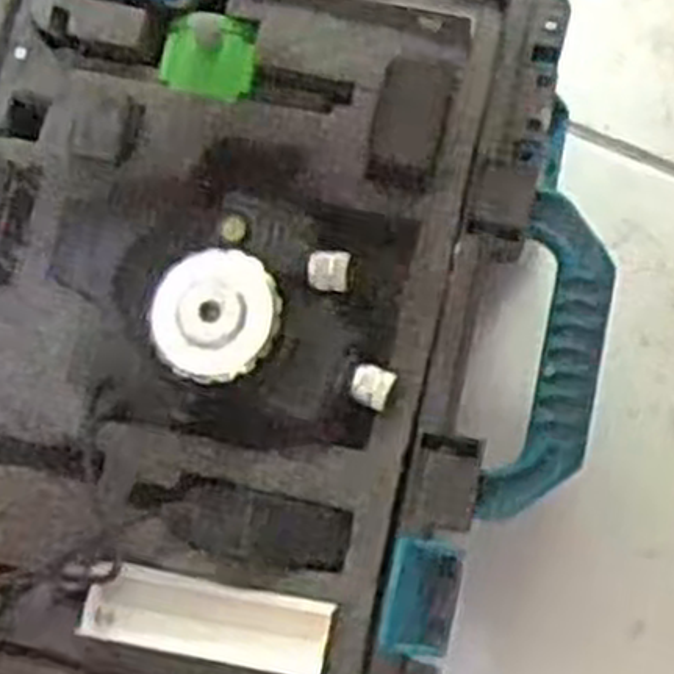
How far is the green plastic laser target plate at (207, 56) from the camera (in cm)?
53.1
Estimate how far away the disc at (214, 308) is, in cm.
47.0
